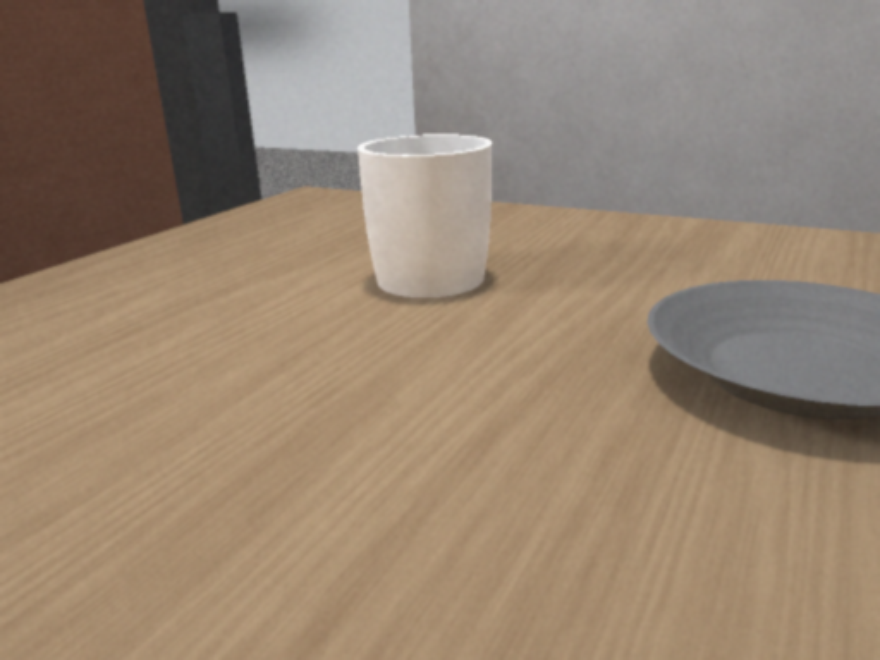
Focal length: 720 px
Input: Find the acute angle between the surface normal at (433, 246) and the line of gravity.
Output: 85 degrees.
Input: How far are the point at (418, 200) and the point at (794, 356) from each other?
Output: 227 mm.
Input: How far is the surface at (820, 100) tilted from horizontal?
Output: 90 degrees.
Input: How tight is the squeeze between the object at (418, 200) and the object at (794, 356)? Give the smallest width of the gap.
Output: 130 mm.
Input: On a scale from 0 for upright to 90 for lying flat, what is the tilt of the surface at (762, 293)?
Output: 55 degrees.
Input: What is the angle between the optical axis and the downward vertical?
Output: 67 degrees.
